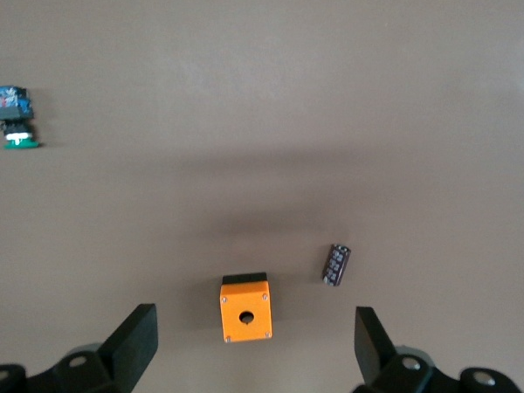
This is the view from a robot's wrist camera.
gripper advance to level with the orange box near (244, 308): 0.315 m
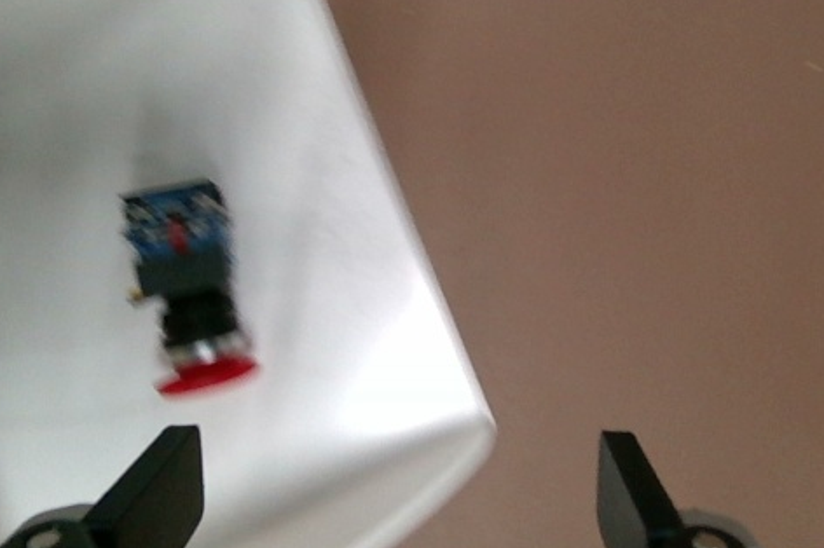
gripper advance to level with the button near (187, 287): 0.117 m
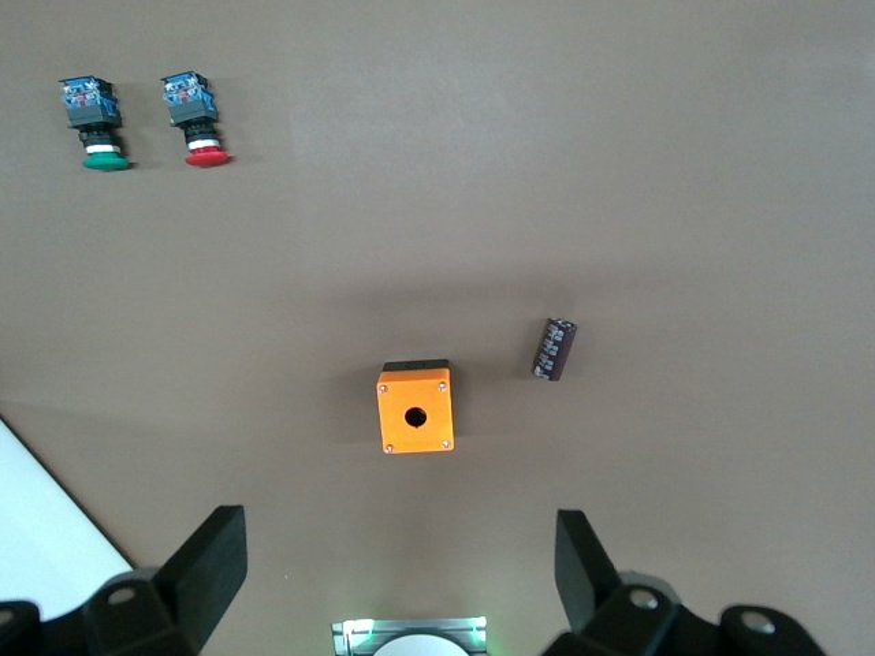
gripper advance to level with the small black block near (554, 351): 0.384 m
